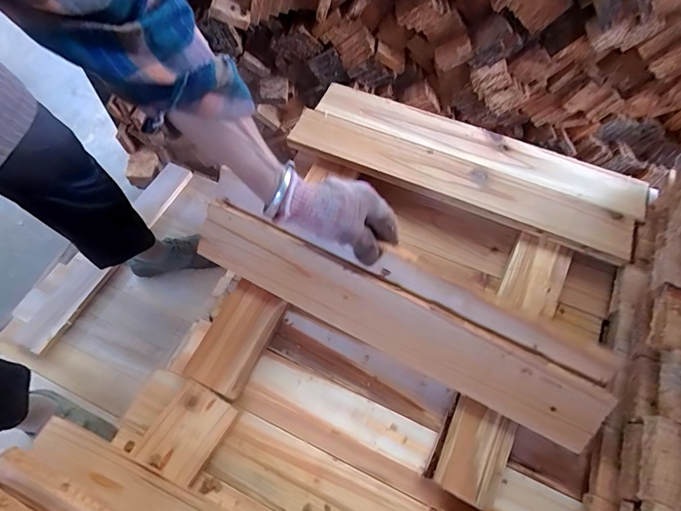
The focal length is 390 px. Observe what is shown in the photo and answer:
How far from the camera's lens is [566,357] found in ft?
1.349

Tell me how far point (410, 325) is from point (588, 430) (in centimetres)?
20.4

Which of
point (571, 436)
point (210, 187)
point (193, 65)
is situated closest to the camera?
point (193, 65)

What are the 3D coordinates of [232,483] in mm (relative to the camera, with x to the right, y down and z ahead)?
(-115, 243, 416)

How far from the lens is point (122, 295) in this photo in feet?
2.920

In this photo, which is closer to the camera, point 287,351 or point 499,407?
point 499,407

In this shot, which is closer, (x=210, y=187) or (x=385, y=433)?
(x=385, y=433)

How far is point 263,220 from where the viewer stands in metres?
0.484

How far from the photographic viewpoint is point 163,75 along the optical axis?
0.310 m

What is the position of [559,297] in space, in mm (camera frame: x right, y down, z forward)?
(290, 55, 516)

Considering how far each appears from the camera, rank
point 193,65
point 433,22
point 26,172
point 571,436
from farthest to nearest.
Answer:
point 433,22
point 26,172
point 571,436
point 193,65

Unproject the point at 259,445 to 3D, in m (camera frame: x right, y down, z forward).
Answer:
(-0.090, 0.212, 0.434)

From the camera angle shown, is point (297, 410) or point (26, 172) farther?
point (26, 172)

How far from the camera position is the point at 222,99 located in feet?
1.125

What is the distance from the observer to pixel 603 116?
901 millimetres

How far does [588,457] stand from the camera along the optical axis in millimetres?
428

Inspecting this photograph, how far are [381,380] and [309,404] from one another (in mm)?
89

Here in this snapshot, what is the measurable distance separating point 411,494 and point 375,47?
827mm

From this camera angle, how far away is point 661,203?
20.27 inches

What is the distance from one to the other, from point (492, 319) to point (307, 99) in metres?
0.735

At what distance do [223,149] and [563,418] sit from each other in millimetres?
434

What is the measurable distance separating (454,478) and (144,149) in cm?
106.5

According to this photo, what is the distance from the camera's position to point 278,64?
0.896 m
